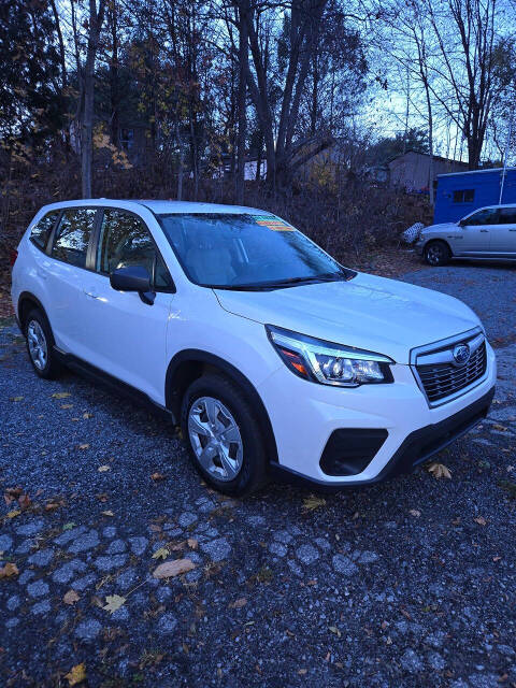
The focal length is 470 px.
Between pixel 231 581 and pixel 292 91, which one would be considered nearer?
pixel 231 581

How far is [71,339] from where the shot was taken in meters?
4.14

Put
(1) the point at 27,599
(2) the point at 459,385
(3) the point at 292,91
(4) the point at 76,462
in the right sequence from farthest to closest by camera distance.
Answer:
1. (3) the point at 292,91
2. (4) the point at 76,462
3. (2) the point at 459,385
4. (1) the point at 27,599

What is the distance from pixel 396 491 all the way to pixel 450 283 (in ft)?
31.0

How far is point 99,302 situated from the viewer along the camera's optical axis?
12.0ft

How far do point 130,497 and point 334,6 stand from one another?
14388 mm

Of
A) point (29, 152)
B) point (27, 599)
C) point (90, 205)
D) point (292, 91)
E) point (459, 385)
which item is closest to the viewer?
point (27, 599)

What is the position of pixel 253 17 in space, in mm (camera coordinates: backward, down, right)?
(-13547, -9408, -139)

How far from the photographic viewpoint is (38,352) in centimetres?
487

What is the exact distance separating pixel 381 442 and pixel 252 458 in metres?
0.70

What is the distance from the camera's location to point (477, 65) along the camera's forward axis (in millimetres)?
23531

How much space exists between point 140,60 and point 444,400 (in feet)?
34.8

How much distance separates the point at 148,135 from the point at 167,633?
16.2 metres

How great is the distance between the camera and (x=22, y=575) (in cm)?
229

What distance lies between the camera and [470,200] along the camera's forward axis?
62.0 feet

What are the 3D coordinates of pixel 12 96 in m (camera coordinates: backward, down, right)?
(-14.23, -7.51, -7.44)

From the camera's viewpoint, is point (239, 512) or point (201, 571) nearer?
point (201, 571)

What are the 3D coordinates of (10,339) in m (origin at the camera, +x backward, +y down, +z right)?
(-6.52, -0.07, -3.44)

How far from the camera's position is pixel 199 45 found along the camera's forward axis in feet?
37.1

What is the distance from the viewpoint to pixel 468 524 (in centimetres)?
270

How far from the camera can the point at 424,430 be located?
2.41 meters

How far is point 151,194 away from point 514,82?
2019cm

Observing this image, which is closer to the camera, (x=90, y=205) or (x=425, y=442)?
(x=425, y=442)
